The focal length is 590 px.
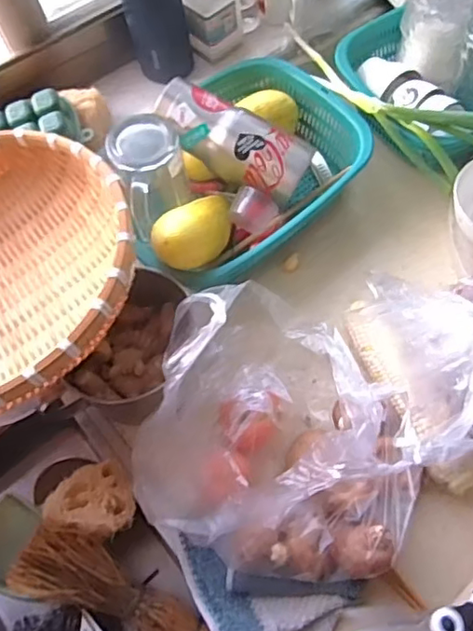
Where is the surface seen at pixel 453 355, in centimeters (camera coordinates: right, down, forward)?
(18.7, 3.3, 48.5)

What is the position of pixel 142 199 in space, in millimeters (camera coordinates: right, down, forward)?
(-94, -122, 622)

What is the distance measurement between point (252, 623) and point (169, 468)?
15.2 centimetres

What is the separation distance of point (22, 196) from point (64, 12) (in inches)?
9.80

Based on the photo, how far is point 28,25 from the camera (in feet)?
2.252

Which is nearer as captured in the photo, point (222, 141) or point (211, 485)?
point (211, 485)

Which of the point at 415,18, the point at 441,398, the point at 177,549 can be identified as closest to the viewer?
the point at 441,398

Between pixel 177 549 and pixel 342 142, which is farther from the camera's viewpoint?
pixel 342 142

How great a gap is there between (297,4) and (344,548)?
653 millimetres

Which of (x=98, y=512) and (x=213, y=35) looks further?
(x=213, y=35)

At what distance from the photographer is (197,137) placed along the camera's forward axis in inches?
25.42

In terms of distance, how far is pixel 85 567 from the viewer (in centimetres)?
55.7

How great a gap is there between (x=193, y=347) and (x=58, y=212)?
26.4 centimetres

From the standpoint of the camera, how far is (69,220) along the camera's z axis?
2.026 feet

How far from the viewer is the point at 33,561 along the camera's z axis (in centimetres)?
55.2

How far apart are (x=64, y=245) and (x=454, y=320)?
38.7cm

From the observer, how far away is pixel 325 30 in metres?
0.816

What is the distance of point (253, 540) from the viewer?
51.1 centimetres

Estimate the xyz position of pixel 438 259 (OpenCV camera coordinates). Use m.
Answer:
(0.247, -0.070, 0.689)

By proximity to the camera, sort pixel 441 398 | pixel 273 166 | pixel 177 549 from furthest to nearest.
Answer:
pixel 273 166
pixel 177 549
pixel 441 398

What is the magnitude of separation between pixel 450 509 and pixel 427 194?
1.288 ft

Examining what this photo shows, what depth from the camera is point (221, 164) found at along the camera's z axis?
0.658 m

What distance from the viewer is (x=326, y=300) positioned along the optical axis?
664 mm
